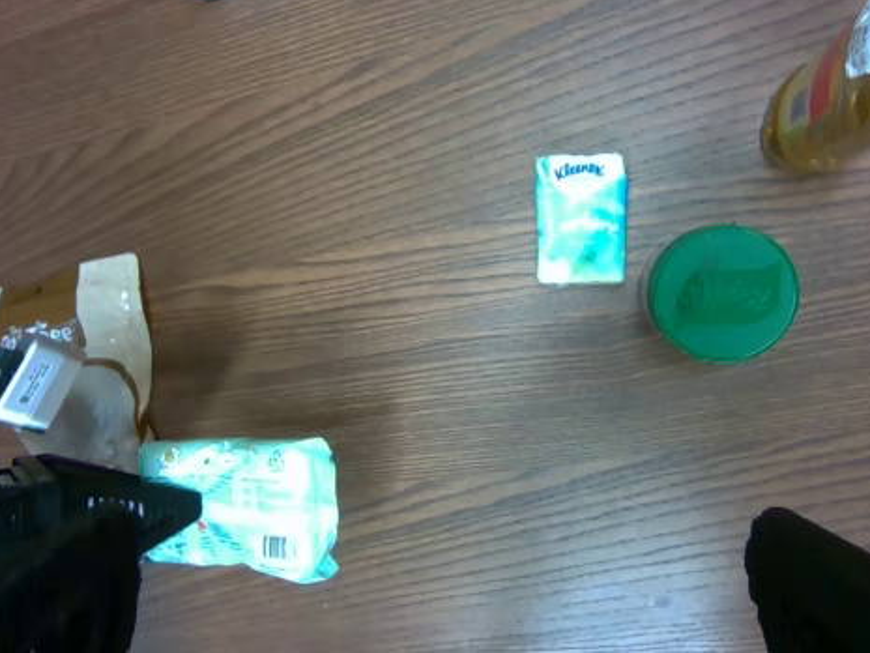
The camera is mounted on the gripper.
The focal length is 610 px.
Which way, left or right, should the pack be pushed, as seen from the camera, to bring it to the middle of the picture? Right
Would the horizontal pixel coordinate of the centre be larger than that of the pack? Yes
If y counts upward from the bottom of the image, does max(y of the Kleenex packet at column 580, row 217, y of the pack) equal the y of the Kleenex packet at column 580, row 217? Yes
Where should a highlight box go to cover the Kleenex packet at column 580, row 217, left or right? Right
